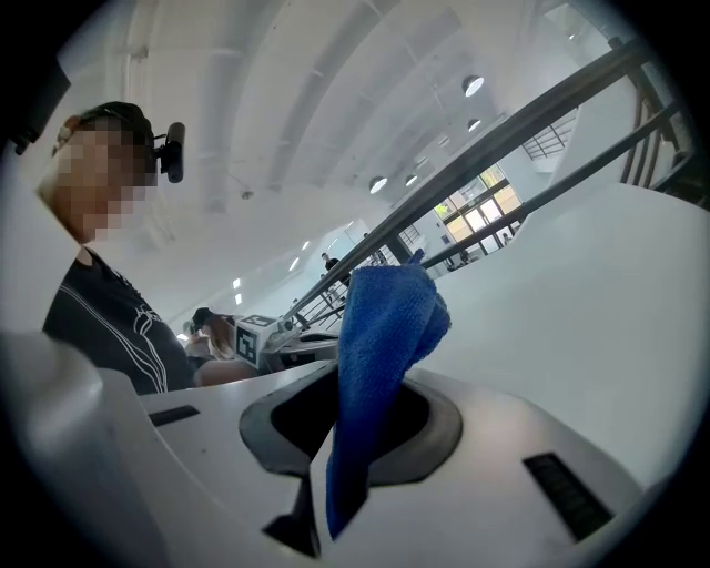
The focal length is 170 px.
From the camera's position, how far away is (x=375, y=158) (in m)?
4.963

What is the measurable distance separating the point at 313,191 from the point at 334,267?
185.69 inches

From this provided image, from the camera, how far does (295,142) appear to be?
302.1cm

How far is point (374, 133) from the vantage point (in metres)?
4.000

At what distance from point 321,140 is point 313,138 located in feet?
0.814

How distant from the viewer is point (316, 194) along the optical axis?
4.784 meters

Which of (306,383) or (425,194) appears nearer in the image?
(306,383)

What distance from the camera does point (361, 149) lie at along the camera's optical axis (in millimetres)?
4342

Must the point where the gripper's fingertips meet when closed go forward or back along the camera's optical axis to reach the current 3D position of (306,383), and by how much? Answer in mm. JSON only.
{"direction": "back", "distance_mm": 29}

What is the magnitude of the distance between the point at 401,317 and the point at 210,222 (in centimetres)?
443.9

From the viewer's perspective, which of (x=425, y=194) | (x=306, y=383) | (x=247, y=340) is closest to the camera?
(x=306, y=383)

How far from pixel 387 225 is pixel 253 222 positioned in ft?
13.707

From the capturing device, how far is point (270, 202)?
12.432 ft

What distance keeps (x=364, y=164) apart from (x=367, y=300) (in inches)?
253.97

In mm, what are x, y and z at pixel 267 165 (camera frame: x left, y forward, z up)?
(1974, 3077, 2632)

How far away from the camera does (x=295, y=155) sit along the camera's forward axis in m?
3.356

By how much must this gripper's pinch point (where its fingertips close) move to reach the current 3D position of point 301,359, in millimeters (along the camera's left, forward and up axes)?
(76, 129, -64)

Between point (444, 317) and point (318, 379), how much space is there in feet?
0.266

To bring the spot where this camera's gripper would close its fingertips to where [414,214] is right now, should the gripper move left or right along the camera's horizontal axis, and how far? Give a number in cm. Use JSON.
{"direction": "right", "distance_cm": 21.4}

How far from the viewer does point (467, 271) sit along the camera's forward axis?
432 millimetres

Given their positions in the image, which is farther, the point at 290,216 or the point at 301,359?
the point at 290,216

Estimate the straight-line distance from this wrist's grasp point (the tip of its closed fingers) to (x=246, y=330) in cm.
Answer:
21.3

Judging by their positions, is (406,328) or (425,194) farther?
(425,194)

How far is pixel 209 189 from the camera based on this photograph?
2.411 meters

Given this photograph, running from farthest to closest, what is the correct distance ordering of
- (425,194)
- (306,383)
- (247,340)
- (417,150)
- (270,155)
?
(417,150)
(270,155)
(425,194)
(247,340)
(306,383)

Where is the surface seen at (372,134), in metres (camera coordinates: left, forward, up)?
(-0.481, 4.007, 4.375)

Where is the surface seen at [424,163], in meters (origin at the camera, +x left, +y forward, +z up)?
(-2.806, 5.777, 4.899)
